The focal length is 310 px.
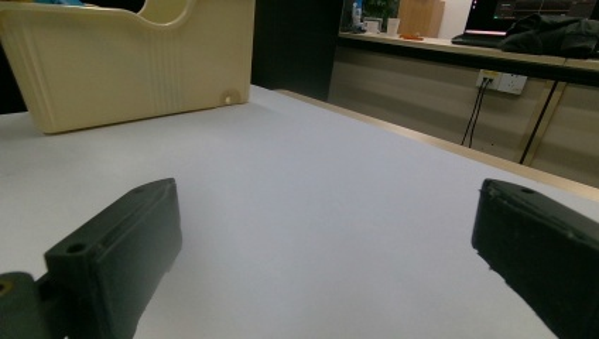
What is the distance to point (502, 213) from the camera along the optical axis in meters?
0.08

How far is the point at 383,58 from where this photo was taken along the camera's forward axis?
1599mm

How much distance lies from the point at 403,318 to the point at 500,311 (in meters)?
0.07

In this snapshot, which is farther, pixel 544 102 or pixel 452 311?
pixel 544 102

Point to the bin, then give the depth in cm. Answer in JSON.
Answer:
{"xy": [141, 64], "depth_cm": 43.1}

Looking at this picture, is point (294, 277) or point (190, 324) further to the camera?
point (294, 277)

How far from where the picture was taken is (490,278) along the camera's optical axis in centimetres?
21.9

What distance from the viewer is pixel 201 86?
1.667 feet

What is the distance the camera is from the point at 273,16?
39.86 inches

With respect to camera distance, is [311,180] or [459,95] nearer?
[311,180]

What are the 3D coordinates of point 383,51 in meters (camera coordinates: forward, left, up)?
(1.589, -0.439, 0.610)

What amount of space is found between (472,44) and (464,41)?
5.3cm

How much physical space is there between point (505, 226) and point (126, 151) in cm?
39.5

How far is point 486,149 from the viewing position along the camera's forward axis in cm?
136.5

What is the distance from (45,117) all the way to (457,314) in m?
0.49

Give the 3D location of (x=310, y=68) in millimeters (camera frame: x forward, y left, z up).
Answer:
(1225, -44, 402)

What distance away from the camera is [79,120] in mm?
411

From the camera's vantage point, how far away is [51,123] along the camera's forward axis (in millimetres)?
391
